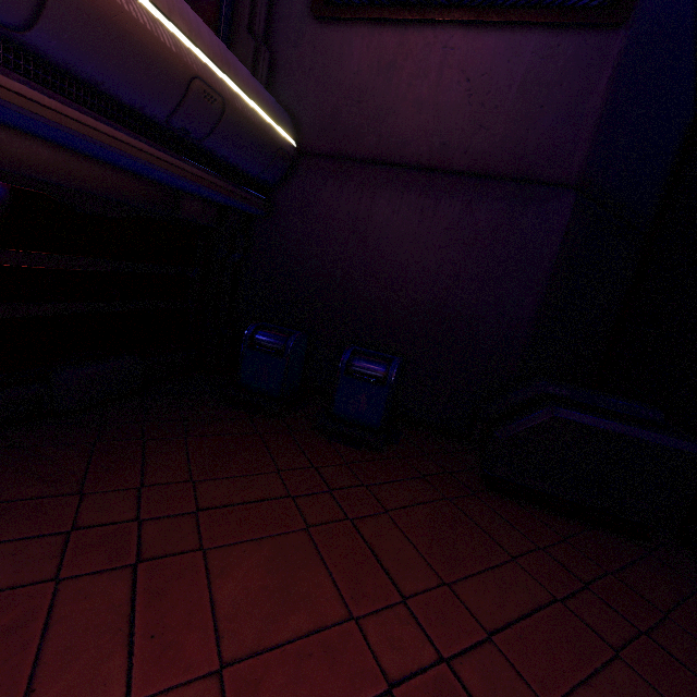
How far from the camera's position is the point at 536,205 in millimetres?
5082

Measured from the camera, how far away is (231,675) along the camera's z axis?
196 centimetres

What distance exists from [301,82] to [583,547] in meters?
7.56

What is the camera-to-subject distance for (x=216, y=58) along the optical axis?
387 centimetres

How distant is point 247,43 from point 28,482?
6411 millimetres

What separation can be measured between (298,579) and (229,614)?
536 mm

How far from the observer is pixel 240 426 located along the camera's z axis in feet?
15.5

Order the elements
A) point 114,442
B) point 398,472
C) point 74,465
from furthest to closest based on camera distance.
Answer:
point 398,472, point 114,442, point 74,465

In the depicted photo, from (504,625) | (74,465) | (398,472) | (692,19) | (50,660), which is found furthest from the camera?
(692,19)

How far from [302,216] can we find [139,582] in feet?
17.8

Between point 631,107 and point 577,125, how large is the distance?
1.05 m

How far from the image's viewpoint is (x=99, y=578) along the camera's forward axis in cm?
233

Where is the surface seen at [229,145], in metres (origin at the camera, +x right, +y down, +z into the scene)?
(-1.58, -2.68, 4.61)

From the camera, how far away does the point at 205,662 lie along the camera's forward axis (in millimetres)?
1990

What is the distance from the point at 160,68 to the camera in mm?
3293

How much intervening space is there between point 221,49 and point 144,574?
206 inches

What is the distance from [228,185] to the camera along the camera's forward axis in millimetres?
5023

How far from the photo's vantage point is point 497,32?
4.89 meters

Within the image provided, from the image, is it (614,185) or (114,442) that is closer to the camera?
(114,442)

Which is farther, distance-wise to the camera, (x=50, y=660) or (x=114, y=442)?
(x=114, y=442)

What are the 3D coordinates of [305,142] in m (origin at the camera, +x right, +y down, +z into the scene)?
(-0.73, -3.48, 5.88)

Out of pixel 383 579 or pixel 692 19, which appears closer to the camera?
pixel 383 579

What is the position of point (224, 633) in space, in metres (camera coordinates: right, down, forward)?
(-0.77, 1.77, 2.16)
